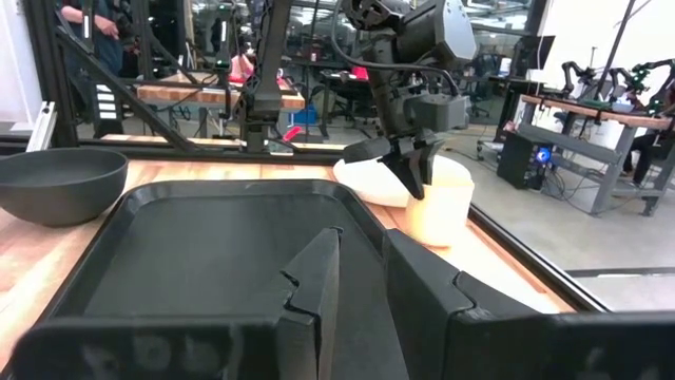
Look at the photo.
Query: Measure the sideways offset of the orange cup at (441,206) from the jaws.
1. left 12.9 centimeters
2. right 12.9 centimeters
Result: 2.
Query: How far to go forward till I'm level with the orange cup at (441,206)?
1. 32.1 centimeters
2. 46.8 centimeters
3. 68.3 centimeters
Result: 1.
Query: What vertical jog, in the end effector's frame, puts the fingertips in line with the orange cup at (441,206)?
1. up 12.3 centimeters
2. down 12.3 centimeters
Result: 2.
